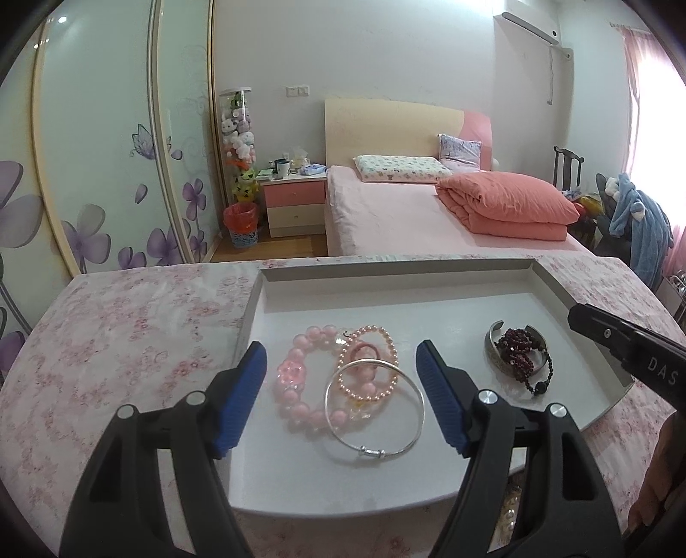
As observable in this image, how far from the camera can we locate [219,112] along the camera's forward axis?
61.37 inches

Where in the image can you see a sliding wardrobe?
[107, 150]

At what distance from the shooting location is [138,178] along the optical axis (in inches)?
34.79

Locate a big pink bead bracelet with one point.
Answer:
[296, 378]

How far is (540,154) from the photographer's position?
198.0 cm

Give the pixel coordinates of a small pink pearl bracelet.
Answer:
(369, 365)

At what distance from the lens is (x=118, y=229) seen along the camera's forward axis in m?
0.778

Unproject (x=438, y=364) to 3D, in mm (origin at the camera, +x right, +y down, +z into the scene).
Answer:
(37, 32, 93)

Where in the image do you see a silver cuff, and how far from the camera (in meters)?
[492, 358], 0.190 meters

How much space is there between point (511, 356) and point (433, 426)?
0.088 metres

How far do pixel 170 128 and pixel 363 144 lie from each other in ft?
4.553

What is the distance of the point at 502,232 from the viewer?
40.97 inches

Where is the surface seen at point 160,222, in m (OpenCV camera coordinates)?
(-0.946, -0.298, 1.110)

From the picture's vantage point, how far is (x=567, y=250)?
0.976 meters

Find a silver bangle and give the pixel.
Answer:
(375, 414)

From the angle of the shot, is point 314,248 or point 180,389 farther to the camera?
point 314,248

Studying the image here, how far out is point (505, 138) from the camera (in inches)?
74.87

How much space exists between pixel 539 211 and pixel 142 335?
141.0 centimetres

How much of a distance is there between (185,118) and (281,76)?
2.671 ft

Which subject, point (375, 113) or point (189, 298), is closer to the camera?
point (189, 298)

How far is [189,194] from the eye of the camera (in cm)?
139.4

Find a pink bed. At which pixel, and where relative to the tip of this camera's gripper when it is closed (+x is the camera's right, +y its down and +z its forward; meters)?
(386,214), offset (0.208, -0.345, 1.083)

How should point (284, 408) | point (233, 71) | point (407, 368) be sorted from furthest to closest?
1. point (233, 71)
2. point (407, 368)
3. point (284, 408)
